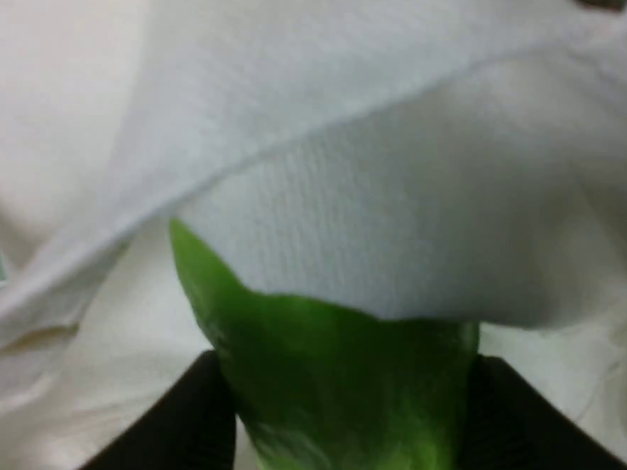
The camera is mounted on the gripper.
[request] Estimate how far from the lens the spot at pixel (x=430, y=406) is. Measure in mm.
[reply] 101mm
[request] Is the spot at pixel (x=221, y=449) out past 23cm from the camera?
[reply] no
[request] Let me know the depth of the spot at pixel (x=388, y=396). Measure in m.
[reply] 0.098m
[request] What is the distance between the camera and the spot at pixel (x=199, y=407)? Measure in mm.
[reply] 94mm
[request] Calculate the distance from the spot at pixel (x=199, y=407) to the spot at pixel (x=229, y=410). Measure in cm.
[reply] 1.6cm
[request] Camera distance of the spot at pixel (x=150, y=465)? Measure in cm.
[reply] 7.9cm
